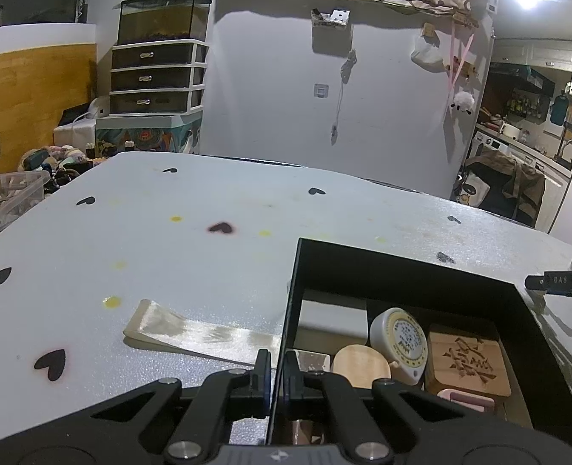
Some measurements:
[request] Range to the white block at pixel (333, 318), in centimeters?
[reply] 22
[request] Range to the black box at pixel (406, 266), in centimeters?
[reply] 23
[request] Range to the carved wooden block at pixel (466, 360), in centimeters?
[reply] 20
[request] Range to the cream ribbon at pixel (193, 332), in centimeters?
[reply] 22
